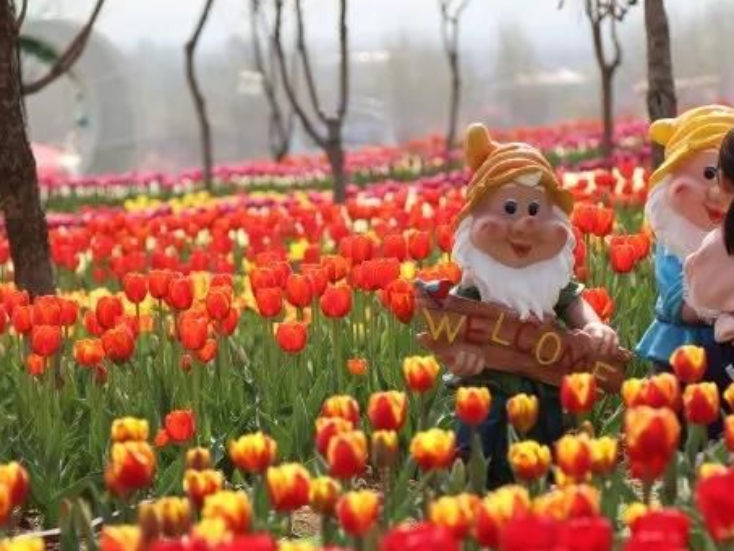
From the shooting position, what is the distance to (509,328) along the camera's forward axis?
4.43m

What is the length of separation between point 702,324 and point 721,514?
2281 mm

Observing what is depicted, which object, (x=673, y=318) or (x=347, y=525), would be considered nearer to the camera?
(x=347, y=525)

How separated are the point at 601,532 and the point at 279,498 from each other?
2.49 ft

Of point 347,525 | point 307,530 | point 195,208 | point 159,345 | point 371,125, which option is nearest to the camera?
point 347,525

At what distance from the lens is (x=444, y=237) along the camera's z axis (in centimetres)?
754

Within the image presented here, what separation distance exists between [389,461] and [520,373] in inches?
43.1

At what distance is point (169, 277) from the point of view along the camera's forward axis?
5768 millimetres

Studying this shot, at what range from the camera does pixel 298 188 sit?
1954 centimetres

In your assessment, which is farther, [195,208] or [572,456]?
[195,208]

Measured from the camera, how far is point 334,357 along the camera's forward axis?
521 cm

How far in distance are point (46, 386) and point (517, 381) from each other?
1.39 m

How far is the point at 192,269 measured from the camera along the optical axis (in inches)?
307

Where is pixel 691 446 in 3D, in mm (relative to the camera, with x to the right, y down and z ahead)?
(682, 360, 3575)

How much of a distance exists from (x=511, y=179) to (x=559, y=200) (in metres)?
0.16

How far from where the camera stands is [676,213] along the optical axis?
4.78 metres

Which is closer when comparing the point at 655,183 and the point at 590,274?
the point at 655,183

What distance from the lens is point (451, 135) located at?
23.6 m

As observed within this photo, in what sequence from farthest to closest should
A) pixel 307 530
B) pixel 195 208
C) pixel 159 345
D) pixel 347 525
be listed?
pixel 195 208 → pixel 159 345 → pixel 307 530 → pixel 347 525

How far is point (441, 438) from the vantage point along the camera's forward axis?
2.99 m

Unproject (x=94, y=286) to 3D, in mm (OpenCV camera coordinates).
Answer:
(-1323, 54, 8562)

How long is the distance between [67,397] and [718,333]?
78.8 inches

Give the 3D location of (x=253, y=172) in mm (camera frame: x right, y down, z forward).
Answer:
(-1453, -1324, 22506)
